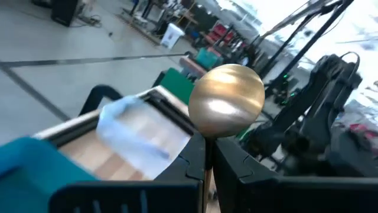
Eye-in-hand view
The spot at pixel [66, 115] is it farther from camera than the gold spoon at [227, 101]?
A) Yes B) No
A)
The spot at pixel [25, 115] is it farther from camera than the spot at pixel [211, 162]?
A) No B) Yes
B)
The spot at pixel [290, 25] is it farther from camera than the spot at pixel [35, 30]?
A) Yes B) No
A)
The spot at pixel [114, 22] is it farther from camera than the spot at pixel [347, 162]?
A) Yes B) No
A)
Estimate how far the gold spoon at [227, 101] lies from the spot at pixel [25, 115] in the physical scene.
A) 1.05 m B) 2.51 m C) 3.89 m D) 1.62 m
D)
